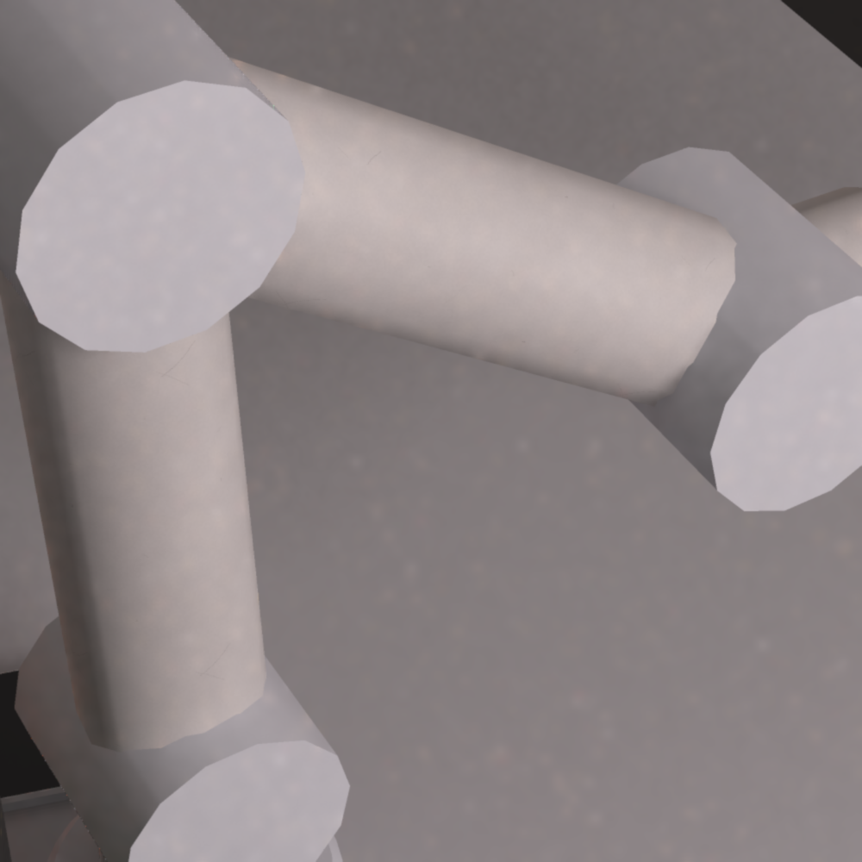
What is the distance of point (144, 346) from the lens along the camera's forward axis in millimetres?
716

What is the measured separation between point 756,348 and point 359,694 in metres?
0.335

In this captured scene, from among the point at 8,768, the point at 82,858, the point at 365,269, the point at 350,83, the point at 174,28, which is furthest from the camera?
the point at 350,83

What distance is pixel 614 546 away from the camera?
3.744 ft

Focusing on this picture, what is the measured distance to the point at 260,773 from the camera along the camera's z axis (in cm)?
86.2

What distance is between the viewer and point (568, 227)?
0.779 metres

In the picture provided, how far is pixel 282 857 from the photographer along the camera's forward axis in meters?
0.897

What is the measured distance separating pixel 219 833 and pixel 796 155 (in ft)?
2.100

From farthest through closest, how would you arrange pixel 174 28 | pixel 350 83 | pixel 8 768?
1. pixel 350 83
2. pixel 8 768
3. pixel 174 28

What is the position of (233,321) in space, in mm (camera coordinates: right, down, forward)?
(-100, -56, 1262)

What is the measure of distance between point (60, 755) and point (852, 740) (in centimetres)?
35.1

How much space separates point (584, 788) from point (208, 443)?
325mm

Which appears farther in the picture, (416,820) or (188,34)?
(416,820)

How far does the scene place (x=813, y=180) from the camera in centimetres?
135.2

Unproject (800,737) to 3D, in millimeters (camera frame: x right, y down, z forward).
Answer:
(156, 130, 1055)

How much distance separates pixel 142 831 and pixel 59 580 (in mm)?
93

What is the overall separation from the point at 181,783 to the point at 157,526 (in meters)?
0.107

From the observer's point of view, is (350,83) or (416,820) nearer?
(416,820)

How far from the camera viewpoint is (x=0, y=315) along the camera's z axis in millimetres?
1265

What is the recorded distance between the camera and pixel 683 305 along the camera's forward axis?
2.643 ft

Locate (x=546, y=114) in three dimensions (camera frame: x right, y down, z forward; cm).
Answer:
(6.5, -17.8, 139.9)

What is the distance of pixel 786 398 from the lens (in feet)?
2.688

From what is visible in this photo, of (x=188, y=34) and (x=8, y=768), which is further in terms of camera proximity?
(x=8, y=768)
